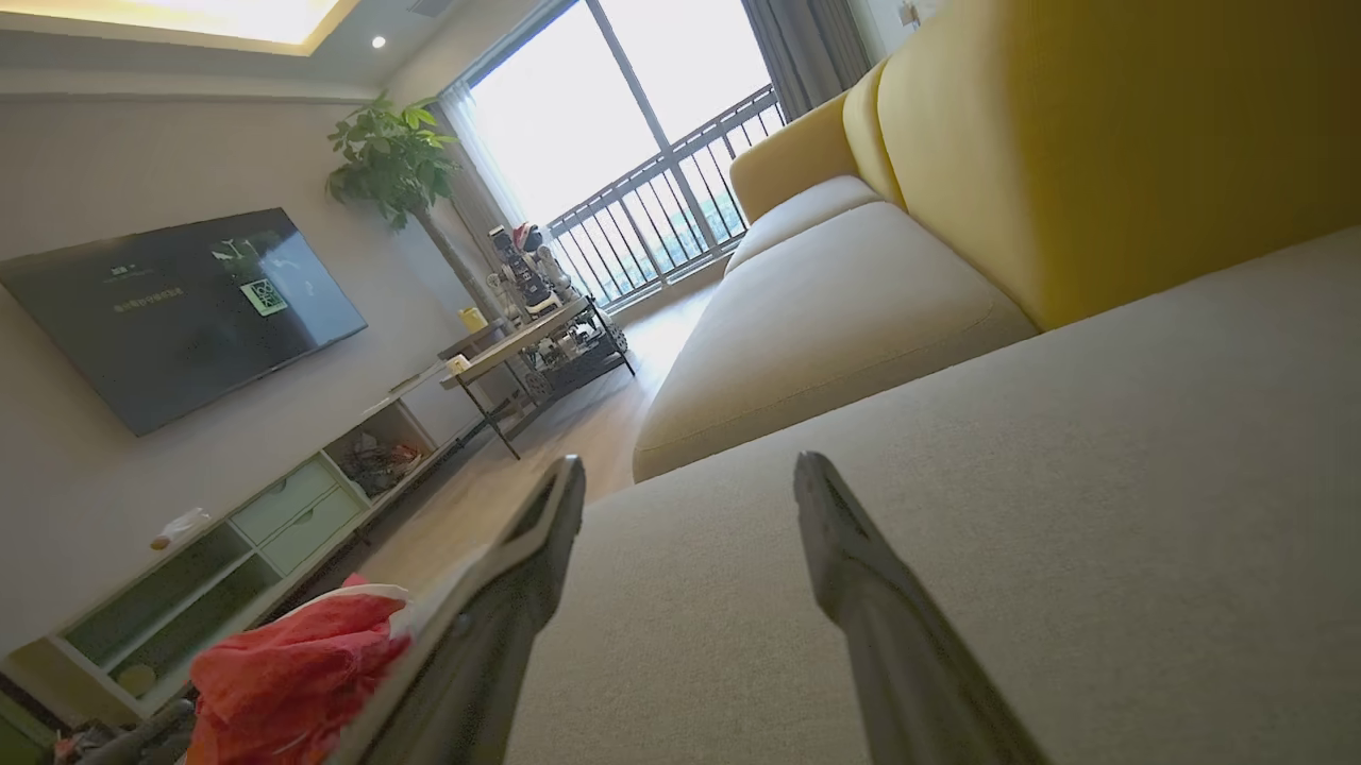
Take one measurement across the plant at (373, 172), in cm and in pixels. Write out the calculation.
Real size ≈ 72.3 cm
Opposite edges: (335, 197), (437, 133)
Apparent size = √((437 − 335)² + (197 − 133)²) = 120 px
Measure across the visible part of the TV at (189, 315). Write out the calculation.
Real size ≈ 74.5 cm
Opposite edges: (149, 233), (226, 392)
Apparent size = √((226 − 149)² + (392 − 233)²) = 177 px
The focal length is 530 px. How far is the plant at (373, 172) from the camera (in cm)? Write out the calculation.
Depth = focal length × real size ÷ apparent size = 530 × 72.3 ÷ 120 = 319.3 cm
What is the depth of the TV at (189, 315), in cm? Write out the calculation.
Depth = focal length × real size ÷ apparent size = 530 × 74.5 ÷ 177 = 223.1 cm
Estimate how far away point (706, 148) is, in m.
3.76
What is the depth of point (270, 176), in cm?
274.4
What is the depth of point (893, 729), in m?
0.07
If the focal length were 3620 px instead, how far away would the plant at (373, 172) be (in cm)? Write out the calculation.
Depth = focal length × real size ÷ apparent size = 3620 × 72.3 ÷ 120 = 2181.1 cm
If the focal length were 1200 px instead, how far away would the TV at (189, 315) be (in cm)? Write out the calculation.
Depth = focal length × real size ÷ apparent size = 1200 × 74.5 ÷ 177 = 505.1 cm
